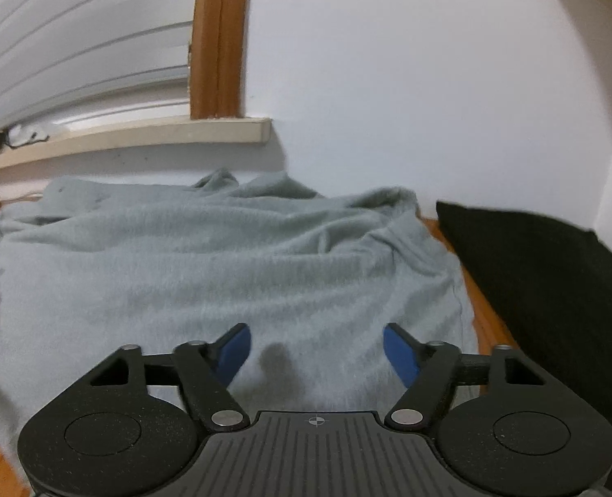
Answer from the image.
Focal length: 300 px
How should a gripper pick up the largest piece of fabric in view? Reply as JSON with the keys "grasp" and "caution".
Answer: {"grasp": "pinch a raised fold or a loose edge between the fingertips", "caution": "lift slowly, as the soft fabric can sag or snag"}
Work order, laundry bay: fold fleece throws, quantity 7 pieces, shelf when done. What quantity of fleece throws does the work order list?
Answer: 7 pieces
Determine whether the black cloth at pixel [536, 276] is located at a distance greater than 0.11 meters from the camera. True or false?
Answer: True.
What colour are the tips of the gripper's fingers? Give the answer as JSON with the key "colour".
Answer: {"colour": "blue"}
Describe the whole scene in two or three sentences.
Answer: A large grey cloth with soft folds is draped in front of a white wall, with a black fabric-like item to its right. A window with slatted blinds, a wooden post and a pale sill is at the upper left. The two black fingers of a gripper reach in from the bottom of the view.
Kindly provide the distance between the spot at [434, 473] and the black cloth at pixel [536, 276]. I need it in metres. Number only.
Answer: 0.289
